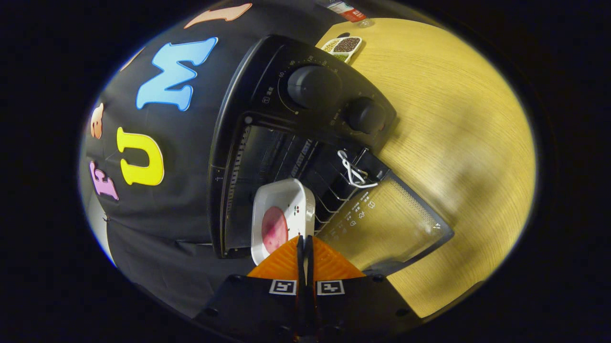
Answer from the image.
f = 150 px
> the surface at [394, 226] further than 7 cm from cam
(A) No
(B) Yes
B
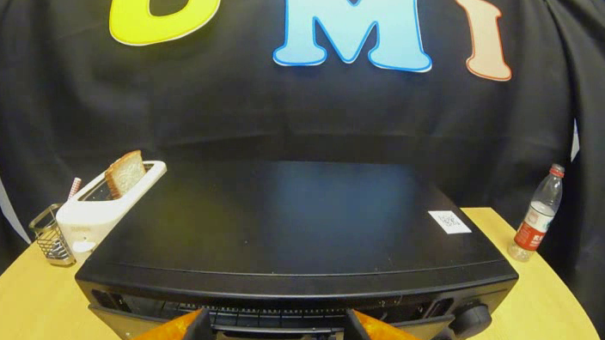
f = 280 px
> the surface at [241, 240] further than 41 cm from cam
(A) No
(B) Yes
A
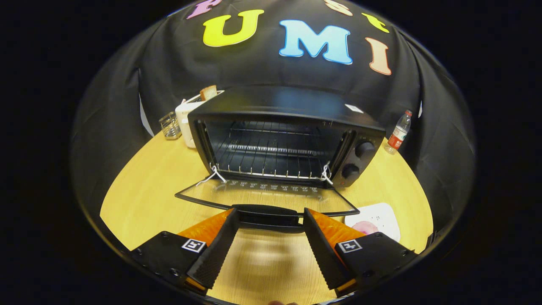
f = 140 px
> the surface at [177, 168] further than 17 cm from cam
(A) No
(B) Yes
B
